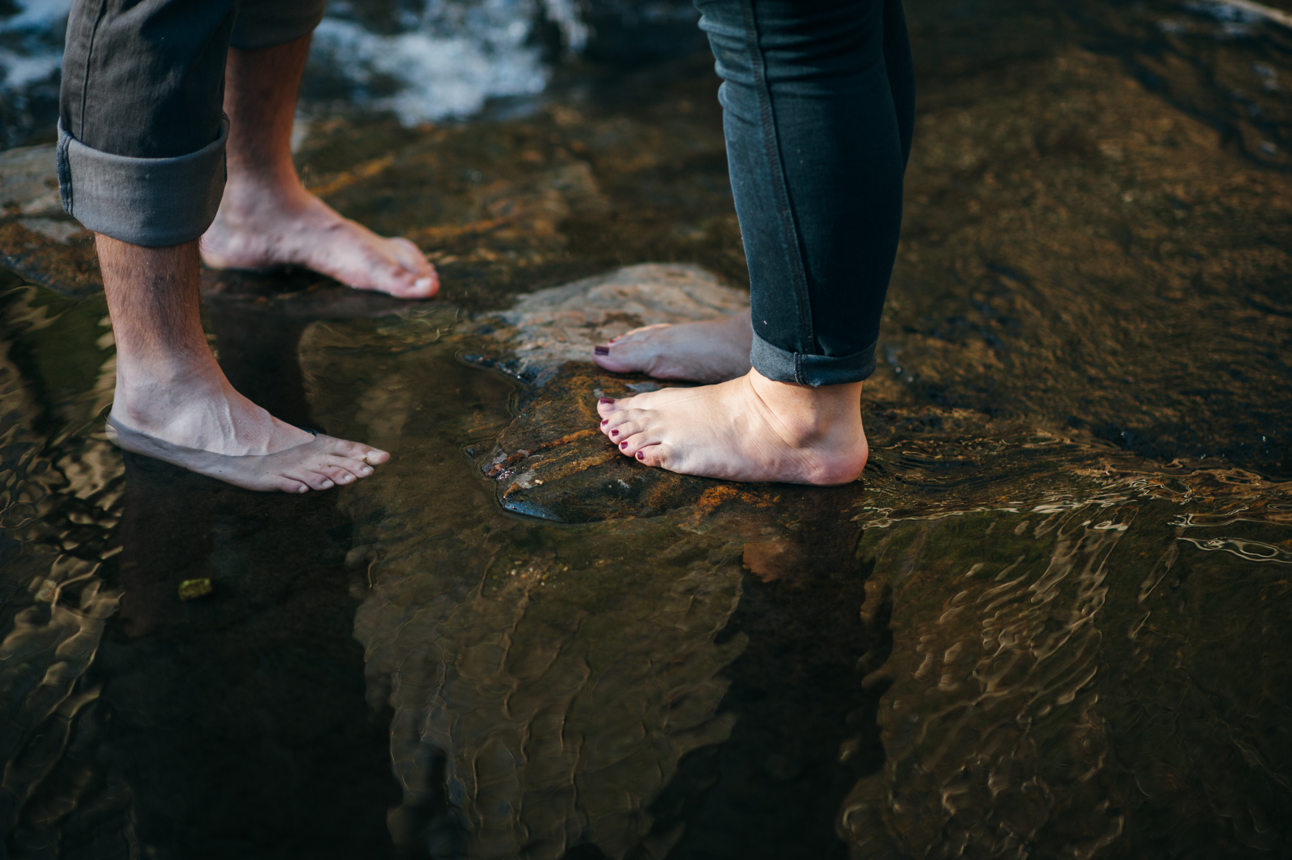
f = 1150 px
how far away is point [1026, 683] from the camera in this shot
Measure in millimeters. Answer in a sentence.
In camera coordinates, point [1026, 683] has a depth of 936 millimeters.
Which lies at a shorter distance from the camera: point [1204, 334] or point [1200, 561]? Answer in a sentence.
Point [1204, 334] and point [1200, 561] differ in depth, and the closer of them is point [1200, 561].
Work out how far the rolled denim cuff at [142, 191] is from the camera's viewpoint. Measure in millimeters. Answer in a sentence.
The distance from the camera to the rolled denim cuff at [142, 191] is 1042 millimeters.
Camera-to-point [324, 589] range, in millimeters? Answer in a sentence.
Point [324, 589] lies at roughly 1007 millimeters from the camera.
